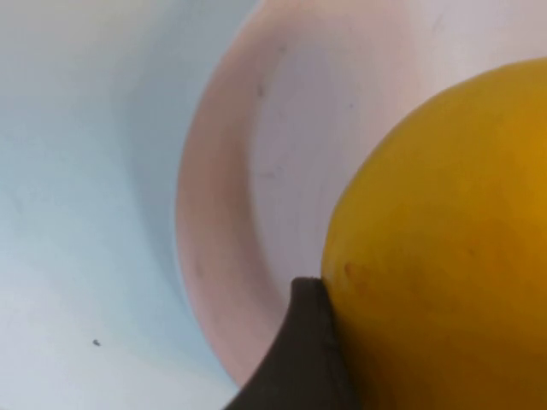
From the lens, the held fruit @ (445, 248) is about 8.0 cm away.
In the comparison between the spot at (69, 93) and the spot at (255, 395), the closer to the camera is the spot at (255, 395).
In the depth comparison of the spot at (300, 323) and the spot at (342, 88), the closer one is the spot at (300, 323).
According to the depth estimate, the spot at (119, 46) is 16.3 cm from the camera.
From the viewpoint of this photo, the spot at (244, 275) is 18.2 cm away.
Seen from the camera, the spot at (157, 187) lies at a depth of 18.1 cm.
